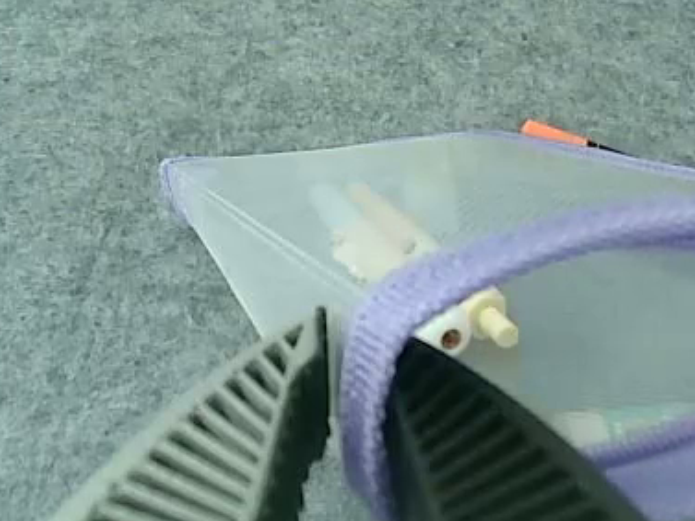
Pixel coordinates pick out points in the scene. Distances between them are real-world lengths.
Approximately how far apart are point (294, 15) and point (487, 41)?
3.26 inches

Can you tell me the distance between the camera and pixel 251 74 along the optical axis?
32.8 cm

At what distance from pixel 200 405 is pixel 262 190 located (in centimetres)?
18.1

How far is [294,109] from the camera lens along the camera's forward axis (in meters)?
0.324

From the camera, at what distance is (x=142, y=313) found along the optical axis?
289 millimetres

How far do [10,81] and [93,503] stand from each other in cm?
25.9

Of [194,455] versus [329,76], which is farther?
[329,76]

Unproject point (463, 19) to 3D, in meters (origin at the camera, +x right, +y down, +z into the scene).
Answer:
(0.050, -0.104, 0.351)

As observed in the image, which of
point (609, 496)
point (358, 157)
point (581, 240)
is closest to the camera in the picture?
point (609, 496)

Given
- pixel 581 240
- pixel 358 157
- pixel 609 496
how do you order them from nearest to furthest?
1. pixel 609 496
2. pixel 581 240
3. pixel 358 157

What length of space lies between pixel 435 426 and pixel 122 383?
0.192m

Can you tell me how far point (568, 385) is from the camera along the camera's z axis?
25.6 centimetres

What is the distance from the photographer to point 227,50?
13.01 inches

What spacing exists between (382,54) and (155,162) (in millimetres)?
103

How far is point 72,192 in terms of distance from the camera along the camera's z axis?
0.302 meters

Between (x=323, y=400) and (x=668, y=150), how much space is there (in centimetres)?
26.0

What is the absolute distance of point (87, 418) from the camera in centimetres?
27.5

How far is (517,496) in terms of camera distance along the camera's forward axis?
93 mm

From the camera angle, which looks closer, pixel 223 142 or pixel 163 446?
pixel 163 446

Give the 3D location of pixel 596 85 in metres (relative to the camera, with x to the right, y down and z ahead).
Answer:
(0.106, -0.075, 0.346)

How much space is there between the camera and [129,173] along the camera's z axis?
0.307m

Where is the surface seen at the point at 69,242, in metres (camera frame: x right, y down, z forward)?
(-0.096, -0.007, 0.295)

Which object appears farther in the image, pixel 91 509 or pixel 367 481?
pixel 367 481
